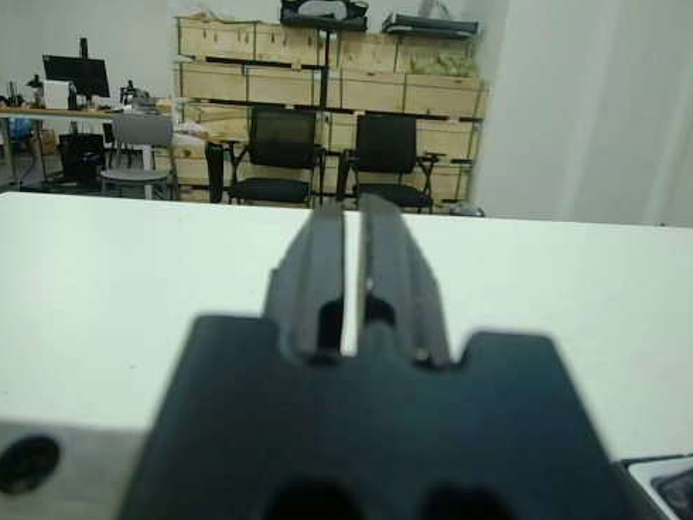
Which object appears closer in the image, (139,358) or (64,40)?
(139,358)

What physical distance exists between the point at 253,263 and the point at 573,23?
8.834 ft

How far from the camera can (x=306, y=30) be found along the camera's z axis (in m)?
2.777

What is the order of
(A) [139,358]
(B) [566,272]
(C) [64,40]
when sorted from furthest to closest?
(C) [64,40]
(B) [566,272]
(A) [139,358]

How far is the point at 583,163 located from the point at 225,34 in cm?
251.1

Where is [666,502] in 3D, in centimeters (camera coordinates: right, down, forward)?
(13.0, 9.8, 16.9)

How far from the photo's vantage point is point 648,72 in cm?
231.2

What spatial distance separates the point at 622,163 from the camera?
248.5 cm

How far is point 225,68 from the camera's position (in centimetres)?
289.3

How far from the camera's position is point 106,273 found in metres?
0.409

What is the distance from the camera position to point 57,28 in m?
4.041

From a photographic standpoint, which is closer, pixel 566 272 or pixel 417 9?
pixel 566 272

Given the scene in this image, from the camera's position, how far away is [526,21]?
7.720 feet

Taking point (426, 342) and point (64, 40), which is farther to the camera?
point (64, 40)

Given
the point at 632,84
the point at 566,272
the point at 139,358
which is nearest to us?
the point at 139,358

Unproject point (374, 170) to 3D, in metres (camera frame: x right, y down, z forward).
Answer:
(0.181, -0.591, 2.720)

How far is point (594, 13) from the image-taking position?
90.25 inches

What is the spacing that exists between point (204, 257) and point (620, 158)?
2.770m

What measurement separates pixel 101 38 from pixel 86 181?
1.574 m

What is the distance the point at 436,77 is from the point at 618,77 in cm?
104.6

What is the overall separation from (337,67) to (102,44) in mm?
2735

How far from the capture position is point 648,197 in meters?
2.519

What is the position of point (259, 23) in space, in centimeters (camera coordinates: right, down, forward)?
(-60.4, -164.7, 284.5)
